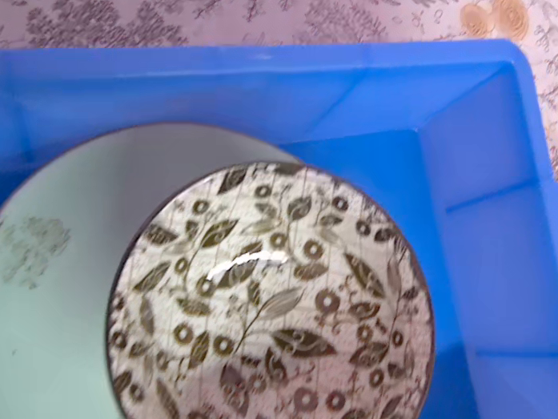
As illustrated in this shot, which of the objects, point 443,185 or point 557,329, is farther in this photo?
point 443,185

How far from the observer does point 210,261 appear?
231mm

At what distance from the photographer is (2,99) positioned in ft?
0.713

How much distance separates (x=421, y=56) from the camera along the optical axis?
276mm

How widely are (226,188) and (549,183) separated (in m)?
0.191

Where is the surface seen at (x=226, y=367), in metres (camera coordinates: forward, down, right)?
(0.230, 0.065, -0.021)

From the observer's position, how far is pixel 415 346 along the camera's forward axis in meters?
0.198

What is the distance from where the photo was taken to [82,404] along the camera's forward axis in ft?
0.811

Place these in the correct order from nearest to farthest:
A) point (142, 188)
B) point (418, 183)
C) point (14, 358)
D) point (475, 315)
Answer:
point (14, 358)
point (142, 188)
point (475, 315)
point (418, 183)

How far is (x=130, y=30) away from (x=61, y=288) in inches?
5.83

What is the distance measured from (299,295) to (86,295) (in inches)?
3.92

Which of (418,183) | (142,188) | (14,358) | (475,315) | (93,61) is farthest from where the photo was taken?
(418,183)

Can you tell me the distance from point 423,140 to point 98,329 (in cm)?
24.0

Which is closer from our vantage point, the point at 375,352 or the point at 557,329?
the point at 375,352

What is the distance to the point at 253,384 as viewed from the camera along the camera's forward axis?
9.02 inches

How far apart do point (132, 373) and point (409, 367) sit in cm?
10.1

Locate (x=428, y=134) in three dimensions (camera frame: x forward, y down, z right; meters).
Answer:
(0.370, -0.046, 0.105)

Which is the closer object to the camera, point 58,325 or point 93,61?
point 93,61

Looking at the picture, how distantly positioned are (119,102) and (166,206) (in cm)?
6.5

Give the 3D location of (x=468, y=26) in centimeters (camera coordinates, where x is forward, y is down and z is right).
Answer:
(42.3, -13.0, 15.0)

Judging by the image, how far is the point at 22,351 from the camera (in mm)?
244

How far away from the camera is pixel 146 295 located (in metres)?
0.205

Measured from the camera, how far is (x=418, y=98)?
0.322 meters
